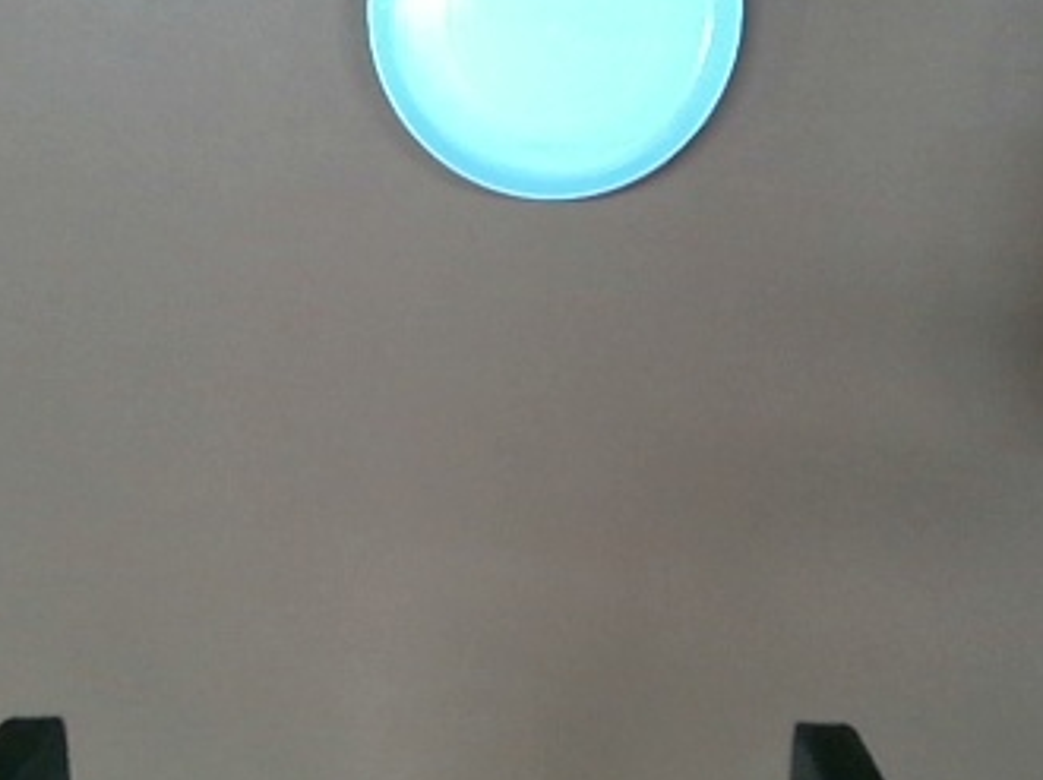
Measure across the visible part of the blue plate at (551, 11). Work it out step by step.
True size ≈ 18.6 cm
Edge pixels: (368, 7), (744, 7)
Size in pixels = 744 − 368 = 376 px
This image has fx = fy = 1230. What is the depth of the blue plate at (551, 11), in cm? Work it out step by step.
Distance = focal length × true size ÷ size in pixels = 1230 × 18.6 ÷ 376 = 60.8 cm
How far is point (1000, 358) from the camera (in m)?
0.641
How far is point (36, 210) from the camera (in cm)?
66.0
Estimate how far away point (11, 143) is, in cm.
65.5
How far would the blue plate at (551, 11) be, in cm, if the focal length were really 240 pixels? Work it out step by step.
Distance = focal length × true size ÷ size in pixels = 240 × 18.6 ÷ 376 = 11.9 cm
